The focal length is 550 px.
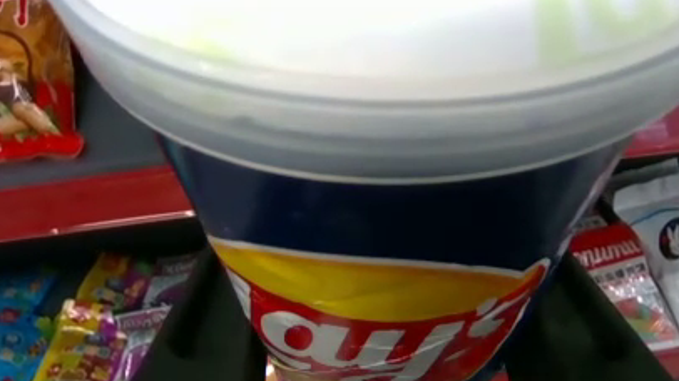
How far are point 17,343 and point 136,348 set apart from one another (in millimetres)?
208

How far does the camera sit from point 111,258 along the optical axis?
33.76 inches

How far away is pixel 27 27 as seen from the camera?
1.366 feet

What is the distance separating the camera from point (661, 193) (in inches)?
30.01

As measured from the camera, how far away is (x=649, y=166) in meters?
0.801

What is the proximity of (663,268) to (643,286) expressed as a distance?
4.5 cm

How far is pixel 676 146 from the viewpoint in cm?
37.0

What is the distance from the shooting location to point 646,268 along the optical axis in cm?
69.9

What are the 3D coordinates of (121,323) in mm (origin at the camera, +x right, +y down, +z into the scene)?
(-306, 188, 753)

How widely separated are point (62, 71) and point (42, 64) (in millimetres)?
18

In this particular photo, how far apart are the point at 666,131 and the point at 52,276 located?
0.851 meters

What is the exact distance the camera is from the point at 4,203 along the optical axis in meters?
0.397

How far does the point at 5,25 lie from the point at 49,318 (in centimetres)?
53.7

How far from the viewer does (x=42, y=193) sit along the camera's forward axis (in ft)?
1.290

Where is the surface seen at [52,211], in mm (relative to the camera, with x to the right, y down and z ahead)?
(-210, 16, 397)

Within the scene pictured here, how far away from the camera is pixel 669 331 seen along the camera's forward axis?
66.7 centimetres

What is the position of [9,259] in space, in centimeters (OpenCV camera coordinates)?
(-55.1, 11.7, 89.7)
